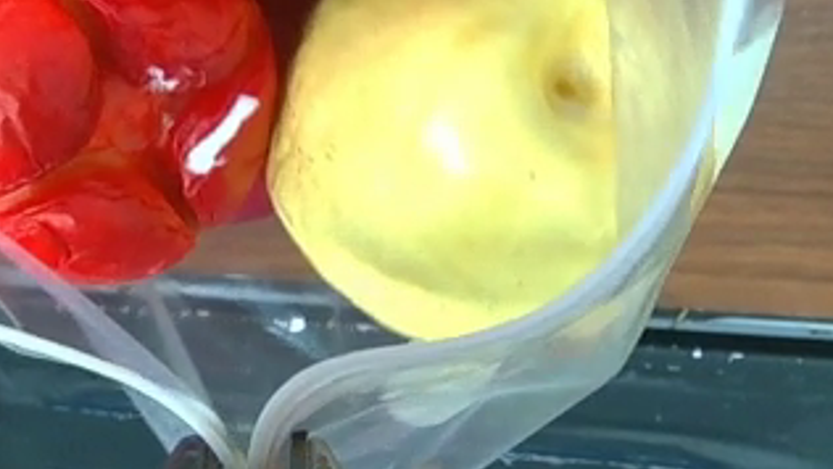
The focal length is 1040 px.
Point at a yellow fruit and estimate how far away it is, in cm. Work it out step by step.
Pixel: (444, 151)
Edge pixels: (275, 143), (610, 125)
Apparent span = sqrt((610 - 275)^2 + (143 - 125)^2) = 335 px
True span ≈ 5.9 cm
Distance = focal length * true span / apparent span = 1040 * 5.9 / 335 = 18.3 cm
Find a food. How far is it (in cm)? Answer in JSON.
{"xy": [98, 98], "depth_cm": 18.2}
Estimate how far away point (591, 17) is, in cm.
17.3
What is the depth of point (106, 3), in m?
0.179
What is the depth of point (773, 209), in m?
0.337
